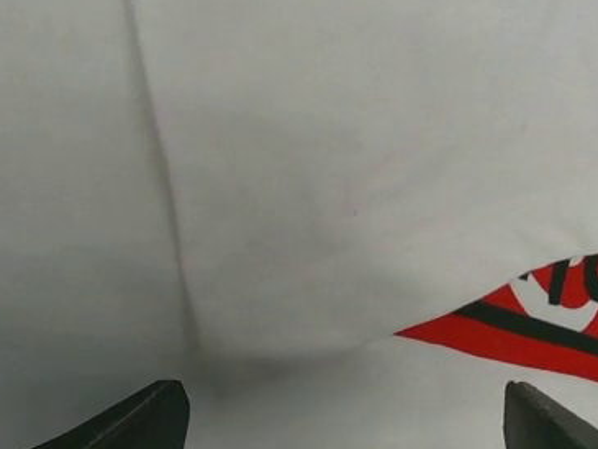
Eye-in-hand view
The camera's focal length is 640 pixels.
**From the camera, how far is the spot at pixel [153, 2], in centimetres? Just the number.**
14.1

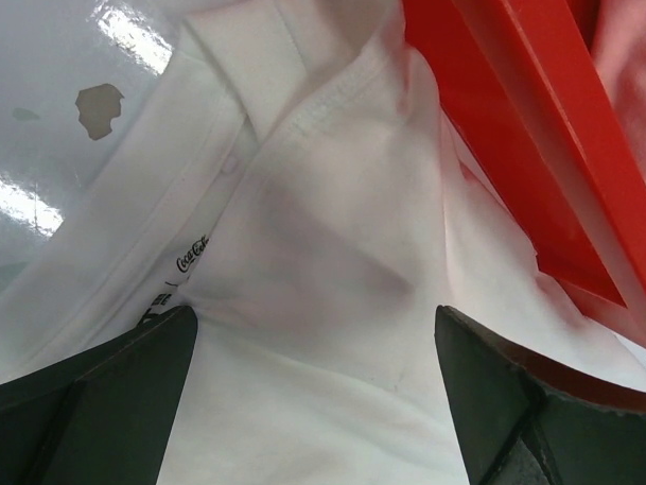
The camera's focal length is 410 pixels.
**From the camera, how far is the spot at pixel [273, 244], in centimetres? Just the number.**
14.9

